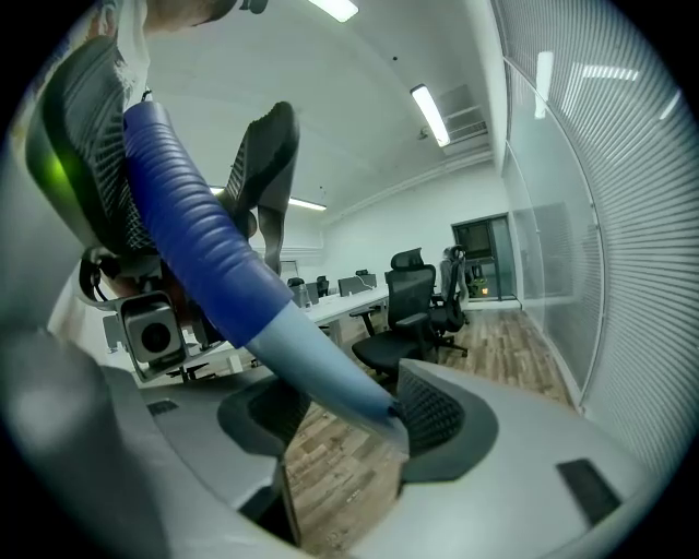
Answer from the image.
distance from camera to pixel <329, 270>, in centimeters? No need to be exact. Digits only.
556
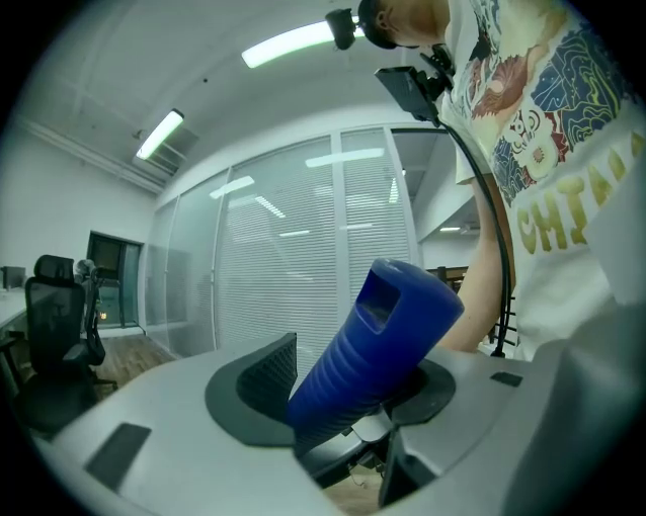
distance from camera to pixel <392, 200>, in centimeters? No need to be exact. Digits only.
99
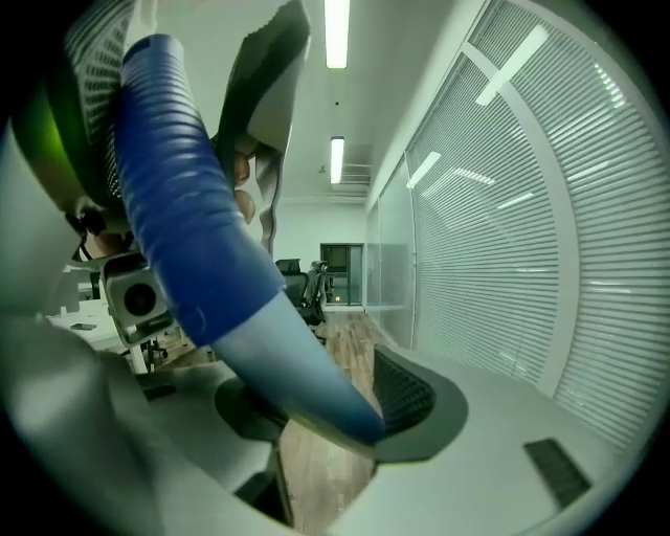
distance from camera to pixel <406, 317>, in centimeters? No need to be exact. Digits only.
168
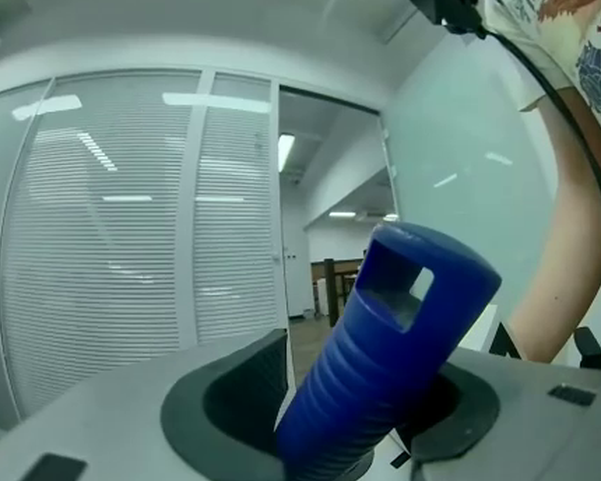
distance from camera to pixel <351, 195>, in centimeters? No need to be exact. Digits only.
329
